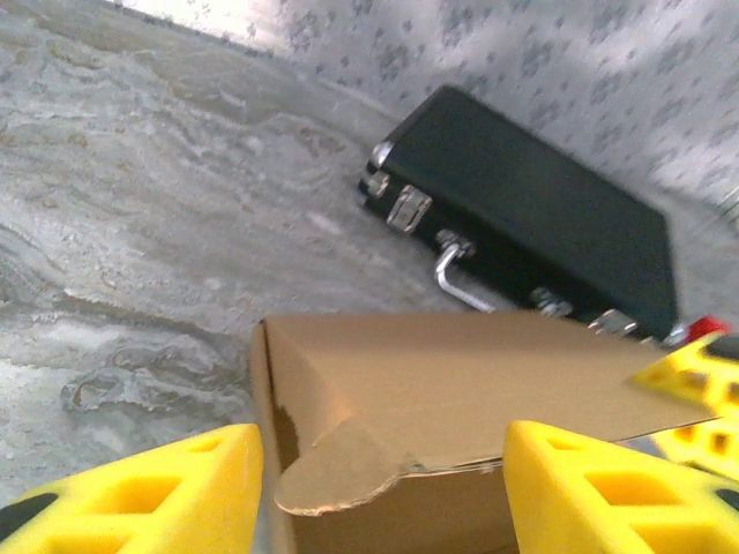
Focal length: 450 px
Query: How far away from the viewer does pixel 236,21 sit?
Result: 20.6 inches.
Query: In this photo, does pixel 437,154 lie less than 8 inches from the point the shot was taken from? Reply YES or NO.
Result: NO.
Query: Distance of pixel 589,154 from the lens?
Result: 27.4 inches.
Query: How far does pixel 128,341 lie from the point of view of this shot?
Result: 10.4 inches.
